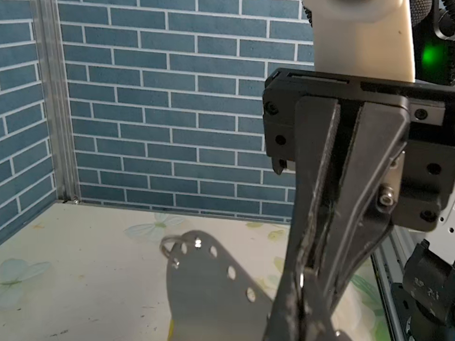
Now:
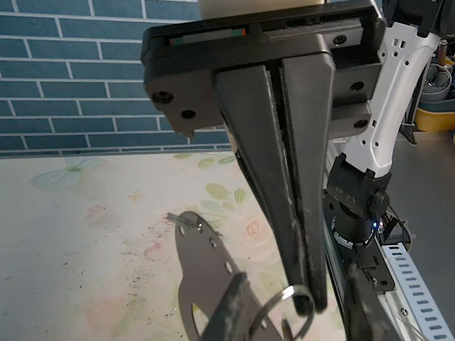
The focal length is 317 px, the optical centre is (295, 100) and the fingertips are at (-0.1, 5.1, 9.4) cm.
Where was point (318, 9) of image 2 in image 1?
[407, 84]
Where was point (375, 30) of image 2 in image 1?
out of view
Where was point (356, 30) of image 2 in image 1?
[438, 109]
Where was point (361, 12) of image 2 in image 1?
[447, 97]
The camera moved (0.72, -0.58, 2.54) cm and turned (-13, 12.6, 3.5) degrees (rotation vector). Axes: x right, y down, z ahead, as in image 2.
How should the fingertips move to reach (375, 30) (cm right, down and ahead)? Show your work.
Same point in image 1: out of view, so can't triangulate
Estimated depth: about 12.4 cm
Right of the camera = (x - centre x) * depth / focal length = (375 - 295) * 12.4 / 317 = 3.1 cm
Down from the camera = (y - centre y) * depth / focal length = (30 - 100) * 12.4 / 317 = -2.7 cm
Offset = (right, down, depth) - fingertips = (3.1, -2.7, 12.4) - (-0.1, 5.1, 9.4) = (3.2, -7.8, 3.0) cm
Between the fingers? no
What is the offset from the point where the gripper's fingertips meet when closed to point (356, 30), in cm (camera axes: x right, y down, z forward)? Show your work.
Same point in image 1: (438, 109)
Lens distortion: small
Without the rotation = (438, 109) rotated by (13, -12.6, -3.5) degrees = (361, 32)
Shift in x = 361 - 356 = 5 px, too small to triangulate
Estimated depth: about 12.3 cm
Right of the camera: about 2.4 cm
Down from the camera: about -2.5 cm
Offset = (right, down, depth) - fingertips = (2.4, -2.5, 12.3) - (-0.1, 5.1, 9.4) = (2.5, -7.6, 2.9) cm
Between the fingers? no
